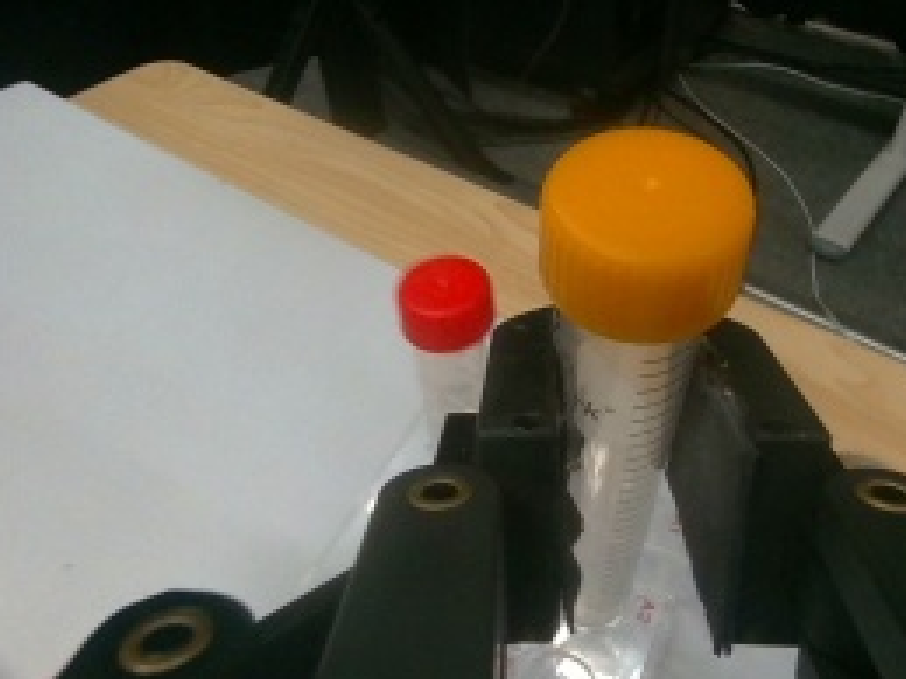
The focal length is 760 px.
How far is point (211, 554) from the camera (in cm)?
25.8
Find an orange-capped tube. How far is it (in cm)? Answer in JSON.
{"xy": [645, 194], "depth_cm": 6.1}
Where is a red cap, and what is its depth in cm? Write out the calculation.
Position in the image: (446, 295)
Edge pixels: (446, 257), (446, 351)
Apparent size = 351 - 257 = 94 px
Real size ≈ 2.1 cm
Distance from the camera = focal length × real size / apparent size = 760 × 2.1 / 94 = 17.0 cm
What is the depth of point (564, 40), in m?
1.451
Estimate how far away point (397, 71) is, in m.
1.437
